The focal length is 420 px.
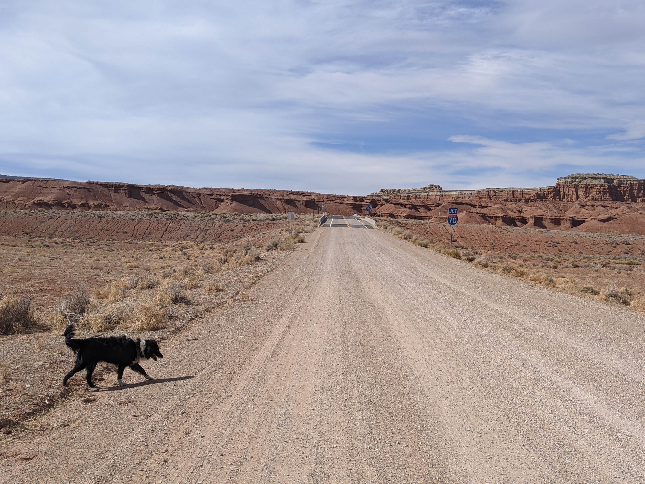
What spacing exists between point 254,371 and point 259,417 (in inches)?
62.2

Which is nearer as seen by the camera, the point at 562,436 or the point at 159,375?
the point at 562,436

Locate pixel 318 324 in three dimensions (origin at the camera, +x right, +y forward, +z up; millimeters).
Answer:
(-93, 9234, -1818)

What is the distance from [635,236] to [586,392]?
287 ft

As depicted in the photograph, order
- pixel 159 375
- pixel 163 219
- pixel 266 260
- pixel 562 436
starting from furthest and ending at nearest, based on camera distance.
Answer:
pixel 163 219 > pixel 266 260 > pixel 159 375 > pixel 562 436

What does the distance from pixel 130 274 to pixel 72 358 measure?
20.1 metres

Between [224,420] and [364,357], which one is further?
[364,357]

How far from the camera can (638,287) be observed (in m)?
23.1

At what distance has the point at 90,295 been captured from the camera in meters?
16.3

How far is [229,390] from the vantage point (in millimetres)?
5738

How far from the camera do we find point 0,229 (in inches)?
2514

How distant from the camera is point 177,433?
4.58 meters

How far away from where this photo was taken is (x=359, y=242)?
102ft

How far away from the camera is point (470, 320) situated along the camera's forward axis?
31.6ft

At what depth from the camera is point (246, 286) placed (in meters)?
14.3

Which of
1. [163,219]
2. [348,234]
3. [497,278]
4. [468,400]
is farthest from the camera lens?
[163,219]

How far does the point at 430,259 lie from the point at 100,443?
64.2 feet

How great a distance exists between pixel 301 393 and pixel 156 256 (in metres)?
36.5

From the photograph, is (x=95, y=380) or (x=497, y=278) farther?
(x=497, y=278)

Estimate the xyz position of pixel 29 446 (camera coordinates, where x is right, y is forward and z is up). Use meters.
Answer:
(-3.03, 4.37, -2.12)

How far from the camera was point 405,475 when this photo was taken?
3.81m

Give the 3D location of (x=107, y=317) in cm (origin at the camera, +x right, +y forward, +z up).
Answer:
(-486, 952, -171)

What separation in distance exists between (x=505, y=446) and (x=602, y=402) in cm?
197
